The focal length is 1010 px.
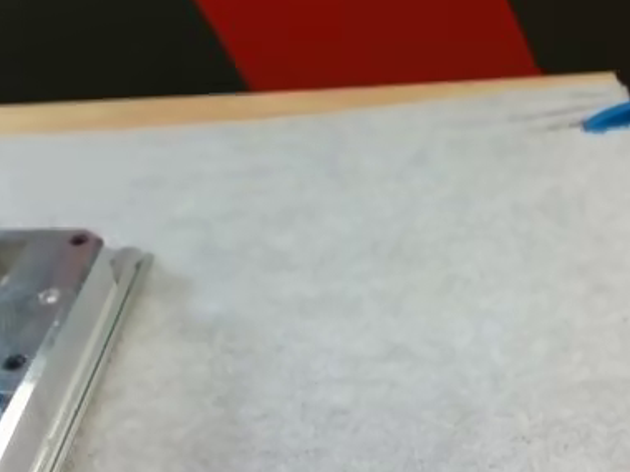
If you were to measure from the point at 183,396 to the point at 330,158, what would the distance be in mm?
231

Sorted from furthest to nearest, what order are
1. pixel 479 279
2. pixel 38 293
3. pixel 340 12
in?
1. pixel 340 12
2. pixel 479 279
3. pixel 38 293

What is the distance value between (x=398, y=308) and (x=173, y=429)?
0.14 meters

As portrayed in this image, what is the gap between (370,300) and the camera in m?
0.55

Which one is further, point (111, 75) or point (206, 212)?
point (111, 75)

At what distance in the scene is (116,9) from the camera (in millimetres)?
1060

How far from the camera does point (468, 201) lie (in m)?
0.62

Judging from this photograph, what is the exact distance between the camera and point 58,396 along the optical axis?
1.551 ft

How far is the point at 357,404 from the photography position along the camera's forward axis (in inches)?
19.26

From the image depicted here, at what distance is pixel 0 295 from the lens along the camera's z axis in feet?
1.65

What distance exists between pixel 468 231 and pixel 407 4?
1.604 ft

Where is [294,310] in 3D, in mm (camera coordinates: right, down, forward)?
(-11, 41, 553)

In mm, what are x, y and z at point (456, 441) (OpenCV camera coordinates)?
(66, 96, 463)

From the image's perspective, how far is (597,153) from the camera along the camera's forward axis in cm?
64.8

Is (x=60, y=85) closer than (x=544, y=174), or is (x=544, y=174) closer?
(x=544, y=174)

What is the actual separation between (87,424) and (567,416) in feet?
0.76

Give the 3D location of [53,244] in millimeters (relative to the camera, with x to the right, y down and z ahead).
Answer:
(-134, 5, 529)

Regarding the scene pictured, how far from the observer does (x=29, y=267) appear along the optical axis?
1.693 ft

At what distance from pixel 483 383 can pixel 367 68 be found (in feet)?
2.08

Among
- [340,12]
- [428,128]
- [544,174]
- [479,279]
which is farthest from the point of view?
[340,12]

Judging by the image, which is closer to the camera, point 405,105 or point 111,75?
point 405,105

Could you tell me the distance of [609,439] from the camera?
0.45 meters

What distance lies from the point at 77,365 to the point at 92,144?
0.869 feet
